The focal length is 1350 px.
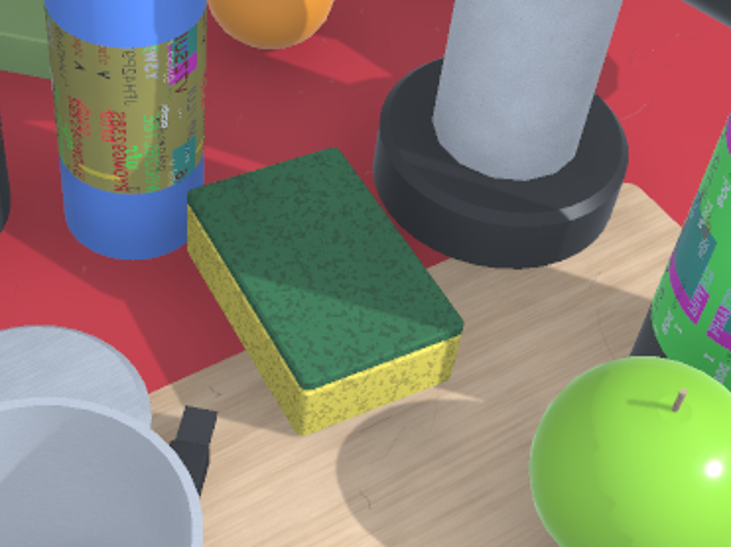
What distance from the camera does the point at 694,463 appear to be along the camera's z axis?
444 mm

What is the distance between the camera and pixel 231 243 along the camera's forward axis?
1.755 feet

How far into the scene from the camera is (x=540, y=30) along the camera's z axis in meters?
0.518

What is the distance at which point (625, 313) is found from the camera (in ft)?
1.906

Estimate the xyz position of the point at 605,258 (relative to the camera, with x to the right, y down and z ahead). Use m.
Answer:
(0.107, -0.007, 0.601)

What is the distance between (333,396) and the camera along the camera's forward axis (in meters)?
0.509

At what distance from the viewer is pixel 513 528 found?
50.4 cm

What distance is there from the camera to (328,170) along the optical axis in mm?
568

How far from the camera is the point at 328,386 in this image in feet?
1.649

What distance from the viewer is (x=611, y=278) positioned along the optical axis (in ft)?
1.948
